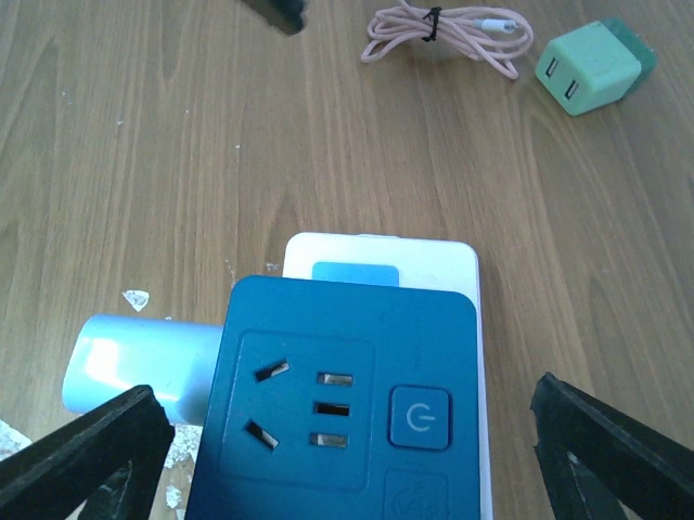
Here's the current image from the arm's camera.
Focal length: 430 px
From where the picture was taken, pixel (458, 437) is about four inches away.
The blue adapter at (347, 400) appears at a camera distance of four inches.
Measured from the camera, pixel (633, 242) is eight inches away.
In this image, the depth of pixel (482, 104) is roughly ten inches.
